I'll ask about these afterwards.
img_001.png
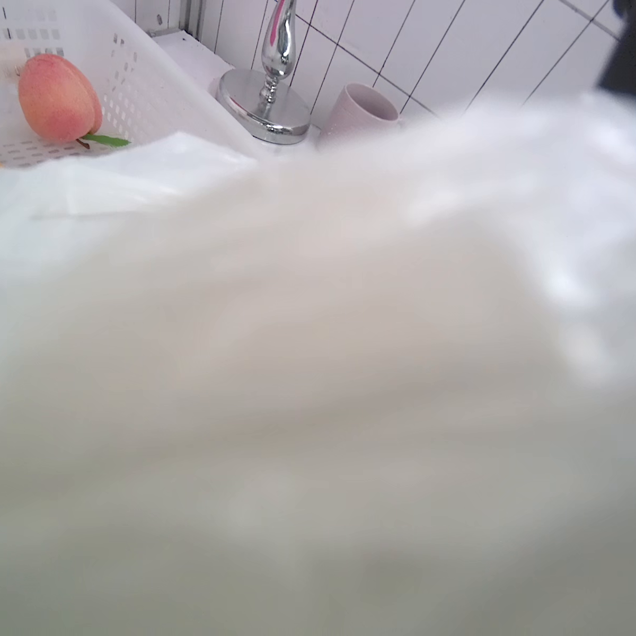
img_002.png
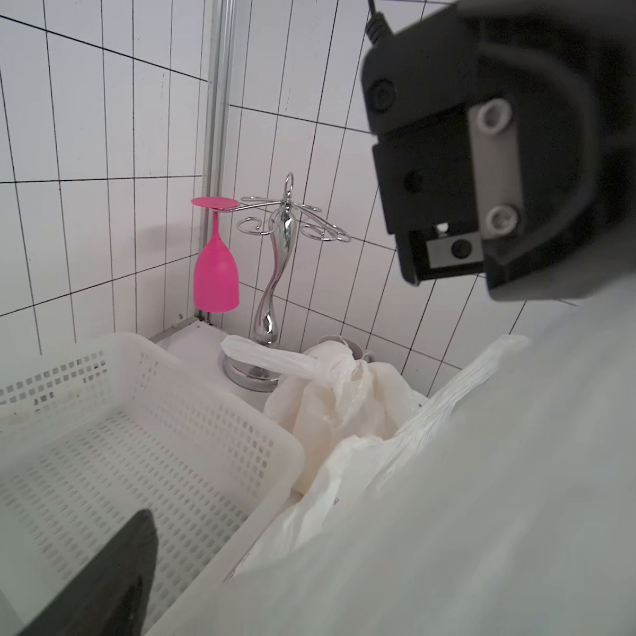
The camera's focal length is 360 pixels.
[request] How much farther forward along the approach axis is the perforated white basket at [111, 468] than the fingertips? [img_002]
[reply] Approx. 26.0 cm
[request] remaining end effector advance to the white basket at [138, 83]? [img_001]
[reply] Approx. 36.6 cm
